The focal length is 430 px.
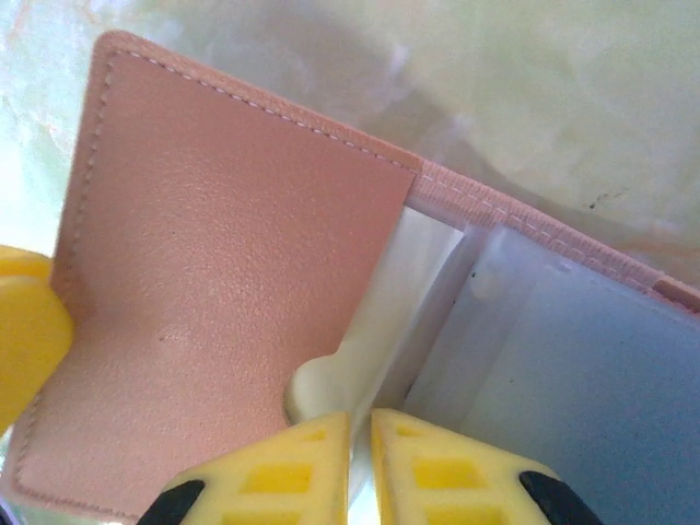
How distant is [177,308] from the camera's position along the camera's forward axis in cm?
8.4

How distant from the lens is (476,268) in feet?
0.258

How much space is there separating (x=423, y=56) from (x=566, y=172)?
3.6cm

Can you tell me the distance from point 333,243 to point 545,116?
4.4 cm

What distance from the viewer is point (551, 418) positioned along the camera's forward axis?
6.9cm

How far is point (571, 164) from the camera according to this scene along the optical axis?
0.072 metres

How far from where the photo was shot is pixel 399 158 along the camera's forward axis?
0.077m

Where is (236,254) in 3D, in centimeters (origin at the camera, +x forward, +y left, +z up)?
(8.2, 2.2, 0.2)

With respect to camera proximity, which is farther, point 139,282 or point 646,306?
point 139,282

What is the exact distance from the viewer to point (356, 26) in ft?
0.303

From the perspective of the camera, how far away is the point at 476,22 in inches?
3.09

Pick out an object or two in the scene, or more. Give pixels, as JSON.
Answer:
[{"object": "clear sleeve", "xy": [569, 361]}]

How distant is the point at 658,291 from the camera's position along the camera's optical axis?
0.066 metres

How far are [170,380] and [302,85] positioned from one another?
7.3 cm

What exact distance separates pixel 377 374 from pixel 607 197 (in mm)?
54

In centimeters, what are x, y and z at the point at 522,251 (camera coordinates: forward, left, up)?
(7.3, -2.9, 0.2)

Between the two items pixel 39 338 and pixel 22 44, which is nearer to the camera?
pixel 39 338
